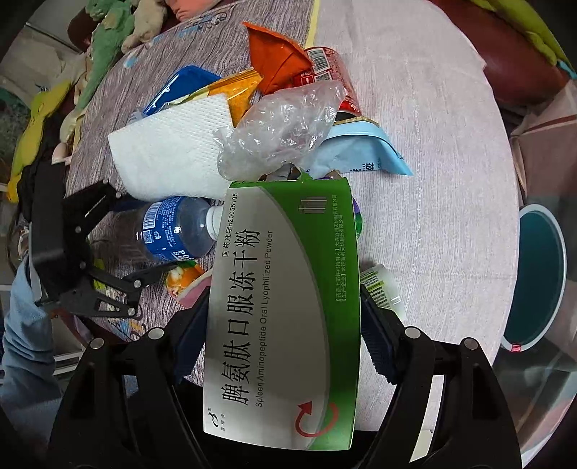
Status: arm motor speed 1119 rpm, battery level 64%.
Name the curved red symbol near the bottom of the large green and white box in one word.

Arrow

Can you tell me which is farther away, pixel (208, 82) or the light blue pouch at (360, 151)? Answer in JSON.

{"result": "pixel (208, 82)"}

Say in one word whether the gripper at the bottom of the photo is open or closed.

Open

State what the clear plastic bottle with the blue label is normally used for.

It is normally used for holding a drink such as water.

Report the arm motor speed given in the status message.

1119 rpm

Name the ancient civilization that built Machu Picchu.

The Inca

